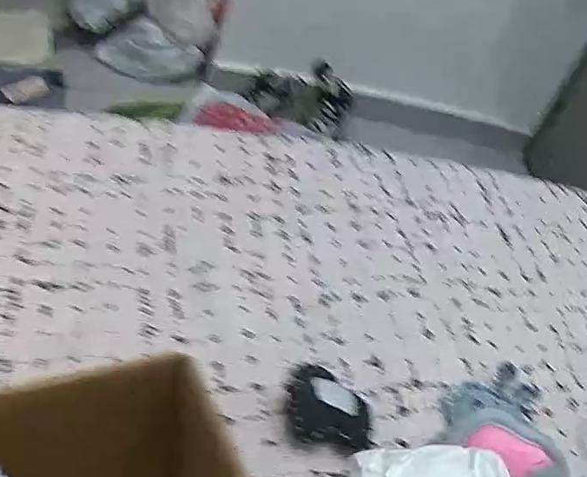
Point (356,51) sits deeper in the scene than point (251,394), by 46.5 inches.
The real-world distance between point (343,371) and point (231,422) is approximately 3.5 inches.
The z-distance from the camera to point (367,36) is 60.0 inches.
